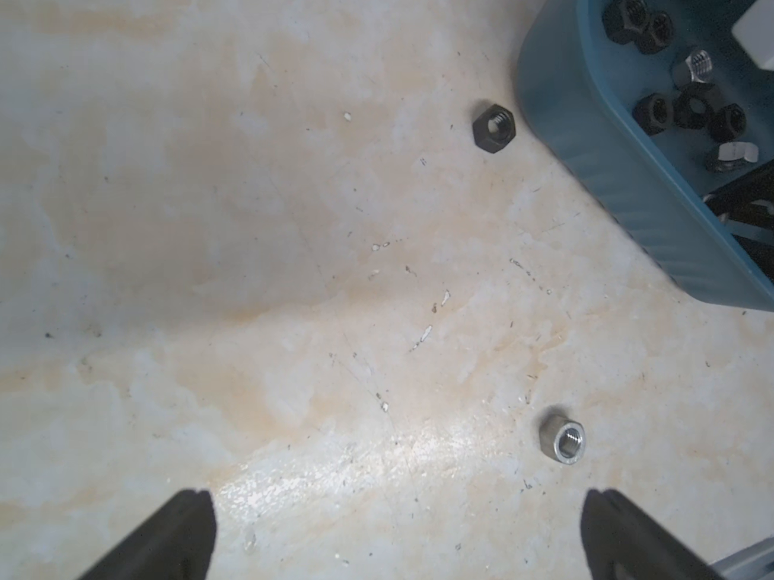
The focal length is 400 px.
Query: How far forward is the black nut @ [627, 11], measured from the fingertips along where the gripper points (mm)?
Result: Something like 228 millimetres.
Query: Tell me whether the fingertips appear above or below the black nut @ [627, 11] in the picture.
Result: In the picture, the fingertips are below the black nut @ [627, 11].
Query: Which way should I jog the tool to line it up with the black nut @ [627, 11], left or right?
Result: Right, that's it.
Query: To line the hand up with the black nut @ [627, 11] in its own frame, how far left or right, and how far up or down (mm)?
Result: The gripper should go 151 millimetres right and 112 millimetres up.
